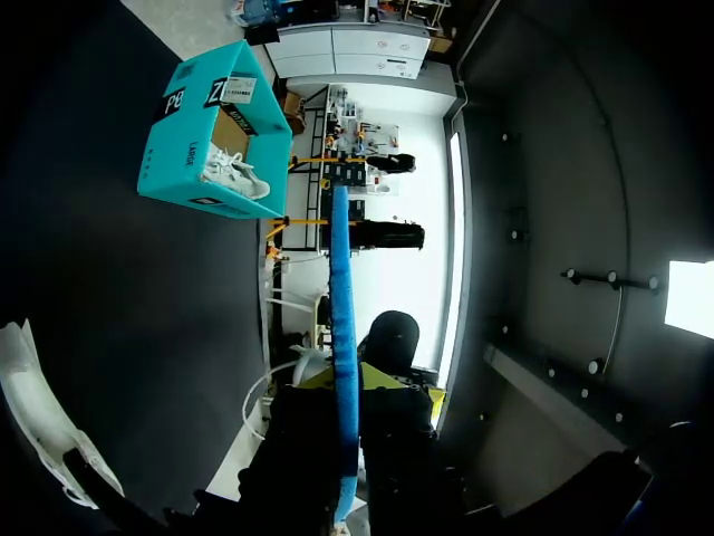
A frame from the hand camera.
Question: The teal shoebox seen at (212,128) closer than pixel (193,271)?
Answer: Yes

